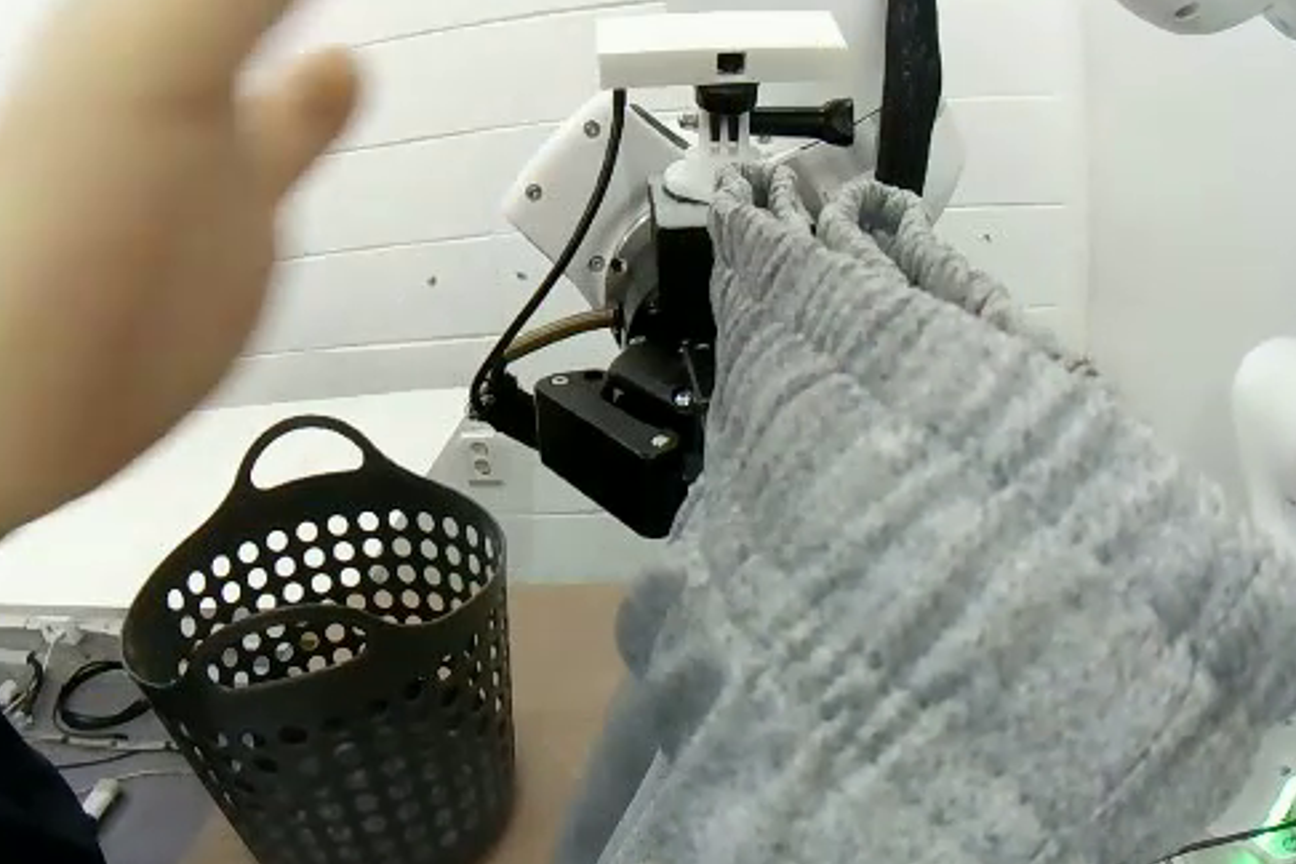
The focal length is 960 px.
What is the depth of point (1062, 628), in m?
0.075
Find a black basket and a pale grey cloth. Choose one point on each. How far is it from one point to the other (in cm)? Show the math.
Black basket: pixel (316, 572), depth ≈ 66.6 cm
Pale grey cloth: pixel (1009, 700), depth ≈ 7.5 cm
Offset in the image plane ≈ 24.0 cm
Depth offset = 66.6 - 7.5 = 59.1 cm
Straight-line distance = √(offset in the image plane² + depth offset²) = √(24.0² + 59.1²) = 63.8 cm
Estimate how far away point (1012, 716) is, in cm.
7.5
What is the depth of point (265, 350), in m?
1.959
